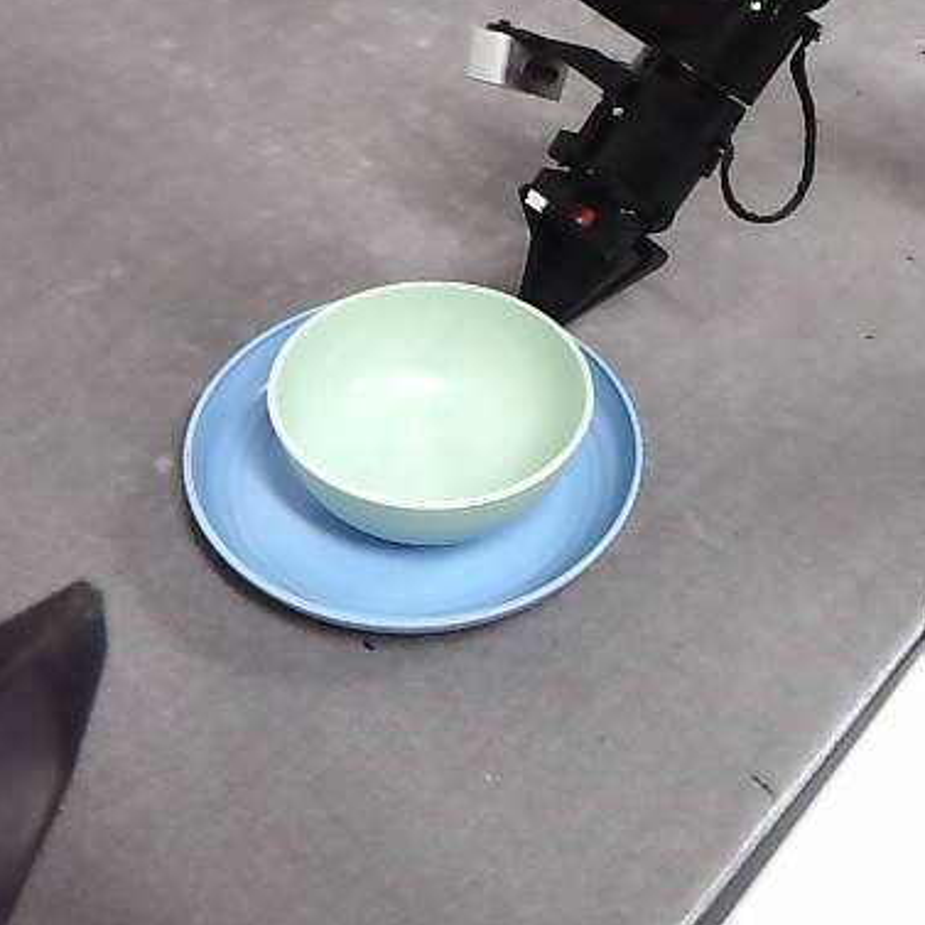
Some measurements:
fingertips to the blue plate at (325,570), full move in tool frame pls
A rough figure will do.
Measured from the fingertips in the gripper's frame, the blue plate at (325,570) lies 8 cm to the left, 18 cm down and 29 cm forward.
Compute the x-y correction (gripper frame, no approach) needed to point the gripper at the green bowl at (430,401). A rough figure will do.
The in-plane displacement from the gripper axis to the green bowl at (430,401) amounts to 4 cm to the left and 14 cm down.
